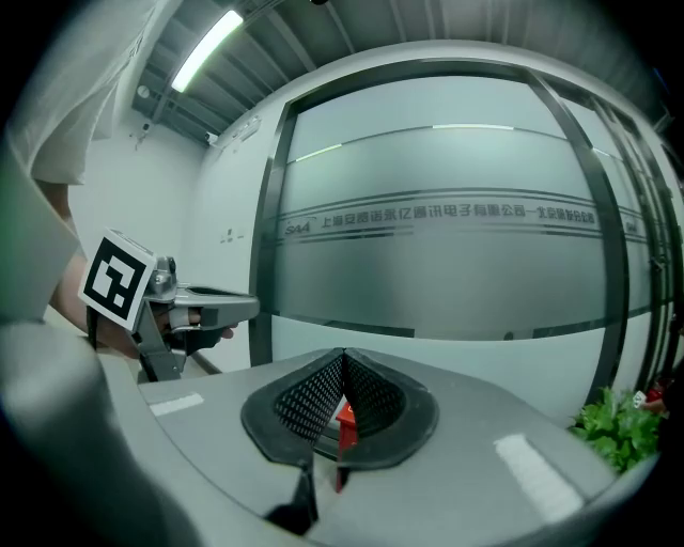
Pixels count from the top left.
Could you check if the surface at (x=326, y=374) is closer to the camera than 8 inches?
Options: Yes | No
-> Yes
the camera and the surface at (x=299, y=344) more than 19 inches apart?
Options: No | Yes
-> Yes
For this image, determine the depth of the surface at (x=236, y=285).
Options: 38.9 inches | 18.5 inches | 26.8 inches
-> 38.9 inches
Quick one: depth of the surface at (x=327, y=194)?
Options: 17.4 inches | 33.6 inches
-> 33.6 inches
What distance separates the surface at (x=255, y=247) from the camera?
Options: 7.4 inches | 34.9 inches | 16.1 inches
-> 34.9 inches
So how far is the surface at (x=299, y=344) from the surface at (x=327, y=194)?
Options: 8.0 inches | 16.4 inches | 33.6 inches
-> 33.6 inches
